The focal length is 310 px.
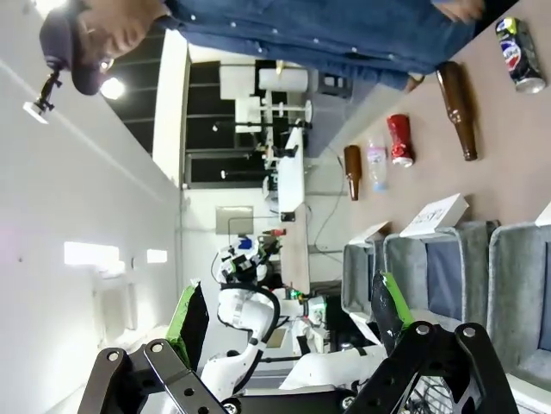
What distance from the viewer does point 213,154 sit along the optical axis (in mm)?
4590

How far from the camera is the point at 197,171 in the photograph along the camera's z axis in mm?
4611

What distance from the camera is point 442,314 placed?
550mm

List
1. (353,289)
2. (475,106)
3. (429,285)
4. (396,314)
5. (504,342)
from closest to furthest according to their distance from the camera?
1. (396,314)
2. (504,342)
3. (475,106)
4. (429,285)
5. (353,289)

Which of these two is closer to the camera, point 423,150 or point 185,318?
point 185,318

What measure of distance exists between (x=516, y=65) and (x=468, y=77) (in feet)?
0.570

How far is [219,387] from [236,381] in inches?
1.95

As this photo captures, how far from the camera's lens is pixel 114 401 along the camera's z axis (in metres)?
0.079

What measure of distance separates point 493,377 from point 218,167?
4.666 meters

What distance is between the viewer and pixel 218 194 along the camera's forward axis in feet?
15.109

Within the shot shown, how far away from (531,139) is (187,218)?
4.602 m

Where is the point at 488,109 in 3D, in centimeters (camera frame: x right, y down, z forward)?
(35.4, -17.2, 39.8)

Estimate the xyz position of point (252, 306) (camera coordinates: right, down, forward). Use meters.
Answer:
(-0.044, 0.245, 0.828)

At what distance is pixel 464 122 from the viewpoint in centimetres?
43.8

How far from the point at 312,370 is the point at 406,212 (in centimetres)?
46.0

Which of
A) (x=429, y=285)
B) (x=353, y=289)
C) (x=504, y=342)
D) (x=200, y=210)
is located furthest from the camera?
(x=200, y=210)

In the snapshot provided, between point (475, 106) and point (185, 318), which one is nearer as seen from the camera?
point (185, 318)

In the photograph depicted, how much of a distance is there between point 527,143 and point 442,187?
264 mm

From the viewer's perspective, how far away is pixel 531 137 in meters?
0.307

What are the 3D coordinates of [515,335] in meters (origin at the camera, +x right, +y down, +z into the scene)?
(0.336, 0.162, 0.310)

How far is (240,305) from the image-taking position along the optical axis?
0.834 m

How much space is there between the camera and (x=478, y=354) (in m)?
0.079

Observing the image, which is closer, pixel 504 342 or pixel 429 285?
pixel 504 342
